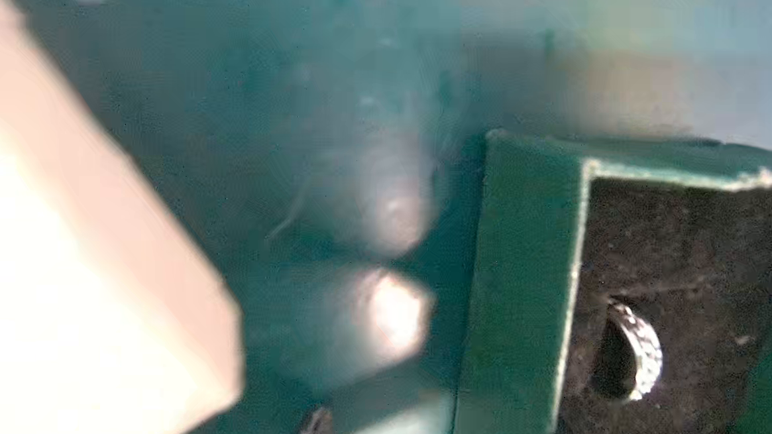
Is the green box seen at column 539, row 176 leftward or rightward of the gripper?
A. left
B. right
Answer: B
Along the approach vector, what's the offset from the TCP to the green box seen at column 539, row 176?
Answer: 0.9 cm
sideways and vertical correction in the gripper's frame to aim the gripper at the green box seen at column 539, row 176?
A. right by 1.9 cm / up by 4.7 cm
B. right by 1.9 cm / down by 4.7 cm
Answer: A
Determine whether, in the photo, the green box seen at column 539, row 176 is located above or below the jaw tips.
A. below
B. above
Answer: B
